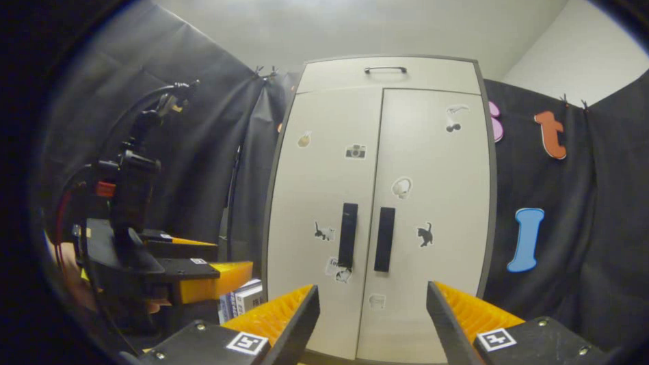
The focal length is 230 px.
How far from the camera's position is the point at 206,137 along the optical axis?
2.540ft

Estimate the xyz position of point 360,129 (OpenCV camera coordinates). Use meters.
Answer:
(0.081, -0.144, 0.504)

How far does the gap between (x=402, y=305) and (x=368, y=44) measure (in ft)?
8.078

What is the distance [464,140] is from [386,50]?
214.7 centimetres

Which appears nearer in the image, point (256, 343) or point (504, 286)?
point (256, 343)

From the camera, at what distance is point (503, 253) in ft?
1.955

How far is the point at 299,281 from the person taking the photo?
47.7 centimetres

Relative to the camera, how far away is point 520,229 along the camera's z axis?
583 mm

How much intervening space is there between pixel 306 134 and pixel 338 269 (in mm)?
378

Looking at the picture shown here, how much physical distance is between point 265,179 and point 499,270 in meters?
1.043

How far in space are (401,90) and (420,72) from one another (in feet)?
0.325

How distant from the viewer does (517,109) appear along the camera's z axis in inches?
26.02

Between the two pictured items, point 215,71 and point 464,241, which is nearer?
point 464,241

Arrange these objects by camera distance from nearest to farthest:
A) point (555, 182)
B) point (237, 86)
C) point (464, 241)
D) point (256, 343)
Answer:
point (256, 343)
point (464, 241)
point (555, 182)
point (237, 86)

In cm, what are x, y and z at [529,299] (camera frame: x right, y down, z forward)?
(85.0, 57.7, 49.3)

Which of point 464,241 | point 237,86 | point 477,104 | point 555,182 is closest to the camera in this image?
point 464,241

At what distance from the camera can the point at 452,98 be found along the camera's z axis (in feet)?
1.452

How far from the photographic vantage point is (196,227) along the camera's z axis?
29.03 inches

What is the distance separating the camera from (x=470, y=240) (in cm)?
36.3

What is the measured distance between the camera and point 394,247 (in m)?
0.418

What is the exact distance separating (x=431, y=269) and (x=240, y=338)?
42.4cm

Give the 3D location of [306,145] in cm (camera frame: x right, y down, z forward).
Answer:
(-4.8, -10.6, 54.4)

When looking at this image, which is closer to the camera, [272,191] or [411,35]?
[272,191]
